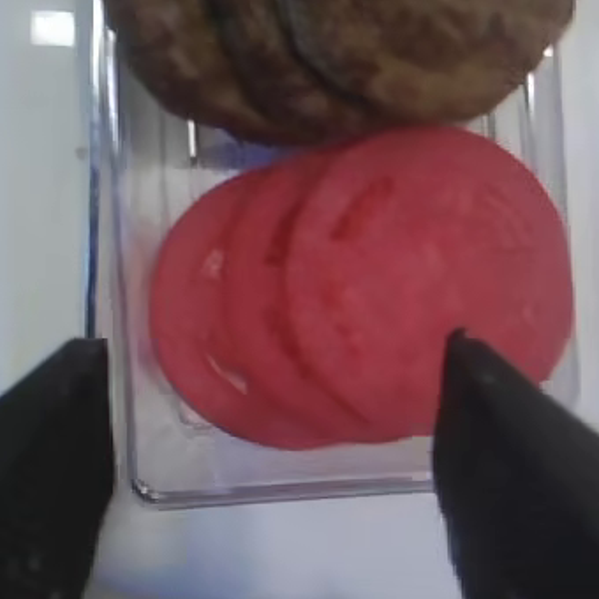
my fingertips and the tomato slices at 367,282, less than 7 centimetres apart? No.
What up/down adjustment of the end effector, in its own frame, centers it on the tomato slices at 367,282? 2.5 centimetres down.
